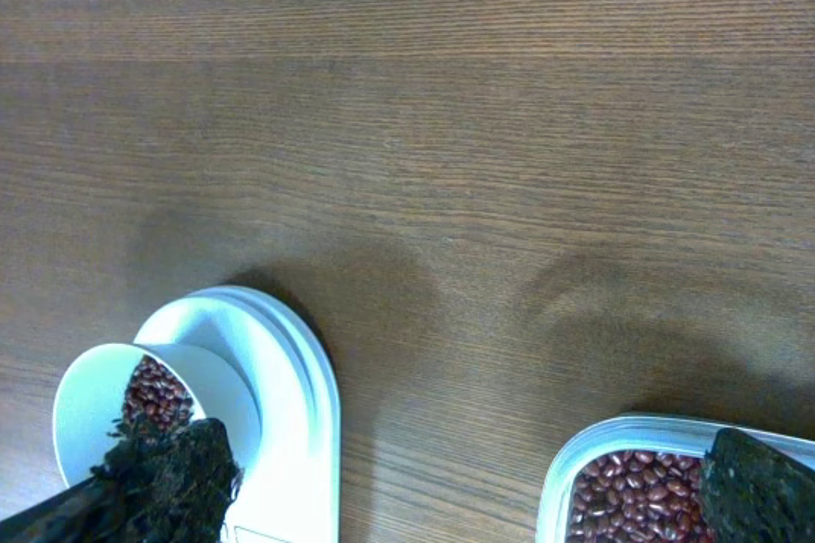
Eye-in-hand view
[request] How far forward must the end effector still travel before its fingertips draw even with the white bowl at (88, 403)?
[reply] Approximately 15.9cm
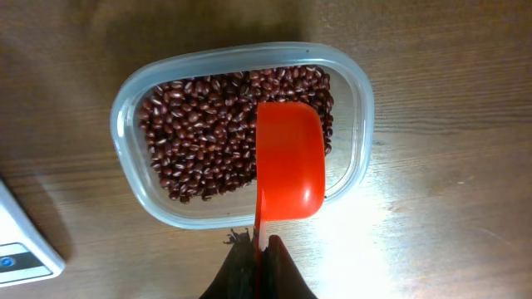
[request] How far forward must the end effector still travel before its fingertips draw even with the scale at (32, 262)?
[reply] Approximately 12.1cm
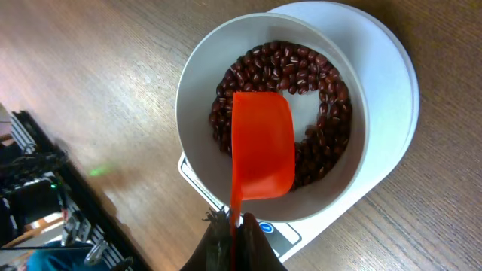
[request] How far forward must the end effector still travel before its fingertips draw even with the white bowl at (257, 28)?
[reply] Approximately 8.1cm
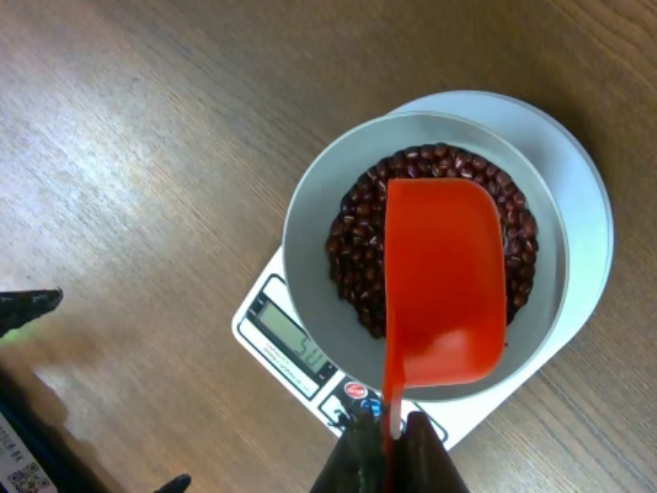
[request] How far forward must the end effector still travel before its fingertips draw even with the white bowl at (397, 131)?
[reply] Approximately 13.0cm
